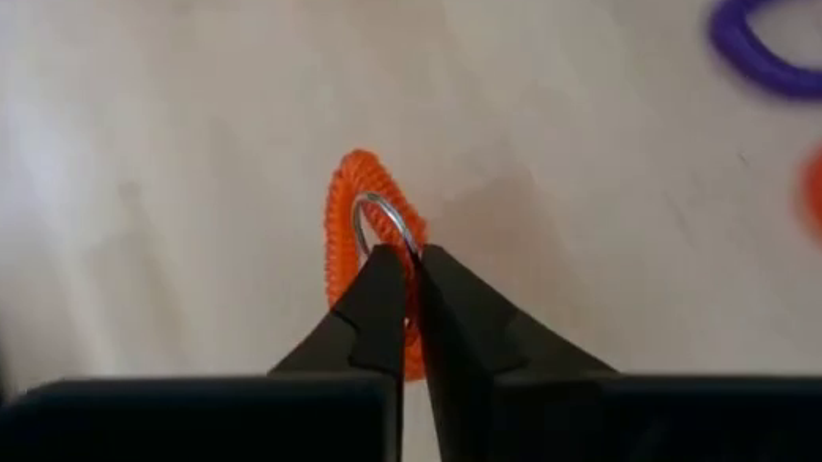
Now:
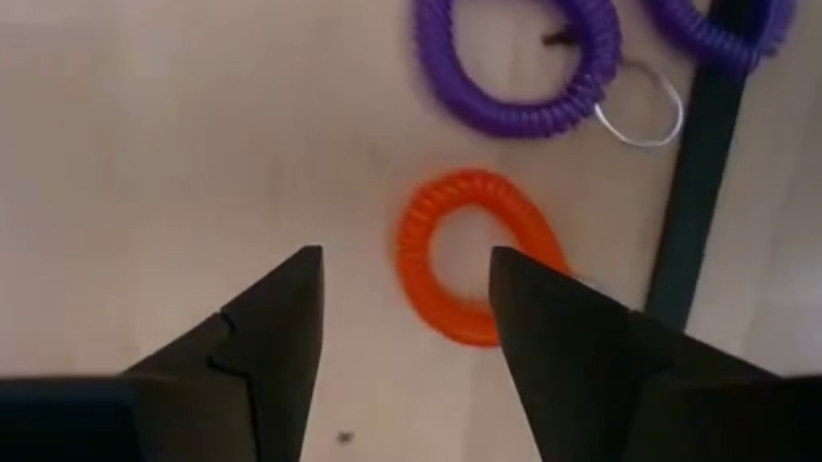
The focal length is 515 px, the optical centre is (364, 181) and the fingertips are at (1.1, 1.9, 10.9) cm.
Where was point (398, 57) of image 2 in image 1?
[722, 83]
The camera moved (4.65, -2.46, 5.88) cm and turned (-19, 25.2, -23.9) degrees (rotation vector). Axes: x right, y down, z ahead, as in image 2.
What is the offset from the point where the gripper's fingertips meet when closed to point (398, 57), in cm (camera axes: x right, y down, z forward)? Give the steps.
Same point in image 1: (722, 83)
Lens distortion: small
Without the rotation = (722, 83) rotated by (19, -25.2, 23.9) degrees = (508, 28)
Shift in x = 508 - 398 = 110 px
Pixels from centre = 508 - 364 = 144 px
Depth = (focal length * move right - pixels from centre * move ahead) / shift = (515 * 4.65 - 144 * 5.88) / 110 = (2394.75 - 846.72) / 110 = 1548.03 / 110 = 14.1 cm
Right of the camera = (x - centre x) * depth / focal length = (398 - 364) * 14.1 / 515 = 0.9 cm
Down from the camera = (y - centre y) * depth / focal length = (57 - 181) * 14.1 / 515 = -3.4 cm
From the fingertips = (right, down, depth) - fingertips = (0.9, -3.4, 14.1) - (1.1, 1.9, 10.9) = (-0.2, -5.3, 3.2) cm
Is that point where the fingertips would close? no
